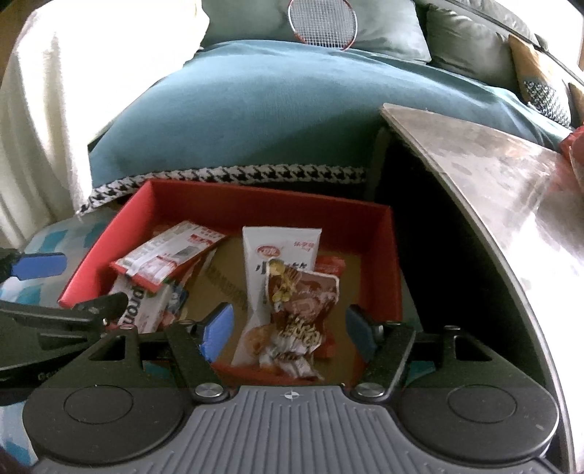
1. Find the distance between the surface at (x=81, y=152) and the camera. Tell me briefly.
The estimated depth of the surface at (x=81, y=152) from the camera is 235 millimetres.
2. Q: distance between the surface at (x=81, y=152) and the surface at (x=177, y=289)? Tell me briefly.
The 3D distance between the surface at (x=81, y=152) and the surface at (x=177, y=289) comes to 205 millimetres.
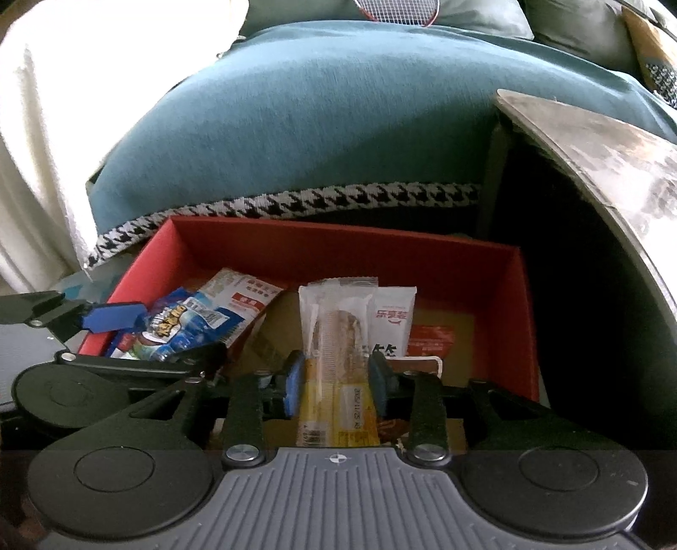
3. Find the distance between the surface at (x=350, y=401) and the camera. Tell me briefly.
The estimated depth of the surface at (x=350, y=401) from the camera is 131 millimetres.
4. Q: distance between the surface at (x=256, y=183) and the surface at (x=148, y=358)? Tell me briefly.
The 3D distance between the surface at (x=256, y=183) and the surface at (x=148, y=358) comes to 149 millimetres.
